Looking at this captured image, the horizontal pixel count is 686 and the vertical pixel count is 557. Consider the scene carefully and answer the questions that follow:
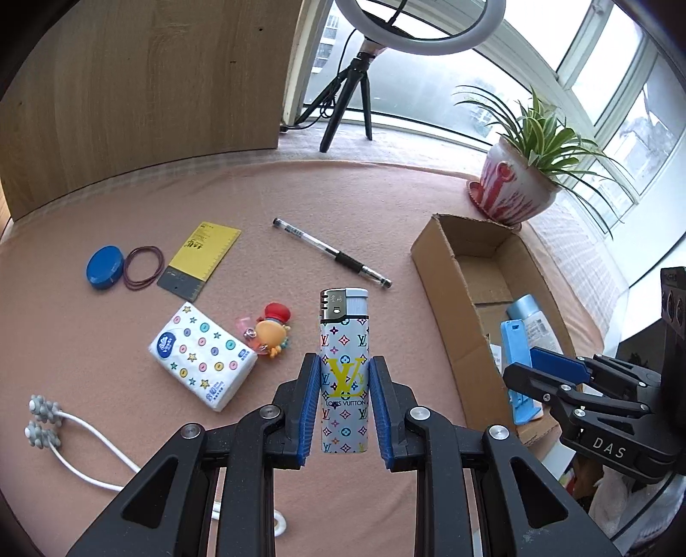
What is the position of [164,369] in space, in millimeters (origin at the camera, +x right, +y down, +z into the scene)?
(-150, 65, 176)

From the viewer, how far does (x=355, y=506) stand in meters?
0.160

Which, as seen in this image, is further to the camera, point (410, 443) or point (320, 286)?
point (320, 286)

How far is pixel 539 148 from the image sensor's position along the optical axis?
11.63 inches

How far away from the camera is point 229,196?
0.958 feet

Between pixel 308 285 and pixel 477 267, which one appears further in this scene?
pixel 477 267

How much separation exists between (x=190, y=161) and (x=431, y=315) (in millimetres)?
403

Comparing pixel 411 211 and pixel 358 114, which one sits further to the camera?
pixel 358 114

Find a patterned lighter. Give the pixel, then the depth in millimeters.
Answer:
(344, 369), 113 millimeters

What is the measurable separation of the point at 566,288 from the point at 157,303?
2.284ft

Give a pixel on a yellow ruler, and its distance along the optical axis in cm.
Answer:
[200,259], 23.6 cm

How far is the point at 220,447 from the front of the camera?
62 mm

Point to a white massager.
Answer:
(47, 410)

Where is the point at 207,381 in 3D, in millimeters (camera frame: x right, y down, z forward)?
(-97, 63, 160)

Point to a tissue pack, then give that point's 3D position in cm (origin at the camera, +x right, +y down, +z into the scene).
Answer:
[202, 356], at (-10.3, 4.6, 16.7)

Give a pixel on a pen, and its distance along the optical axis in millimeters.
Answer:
(332, 253), 279 millimeters

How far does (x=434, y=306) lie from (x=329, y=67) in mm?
504

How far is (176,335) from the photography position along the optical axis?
168 mm

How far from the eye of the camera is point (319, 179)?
0.354 metres

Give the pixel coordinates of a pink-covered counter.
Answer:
[86,343]

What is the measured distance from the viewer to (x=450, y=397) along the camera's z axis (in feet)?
0.767

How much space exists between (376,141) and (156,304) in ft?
1.652

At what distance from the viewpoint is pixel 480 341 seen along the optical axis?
0.208m
